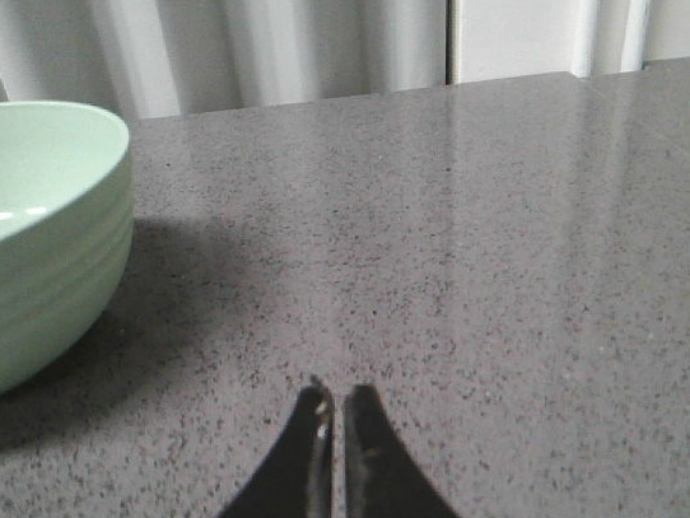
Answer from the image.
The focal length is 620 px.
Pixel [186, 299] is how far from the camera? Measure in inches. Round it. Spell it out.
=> thirteen inches
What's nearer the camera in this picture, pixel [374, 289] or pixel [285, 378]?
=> pixel [285, 378]
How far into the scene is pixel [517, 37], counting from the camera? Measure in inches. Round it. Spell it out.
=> twenty-four inches
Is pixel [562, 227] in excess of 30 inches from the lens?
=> no
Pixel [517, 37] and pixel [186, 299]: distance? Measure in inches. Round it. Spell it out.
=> seventeen inches
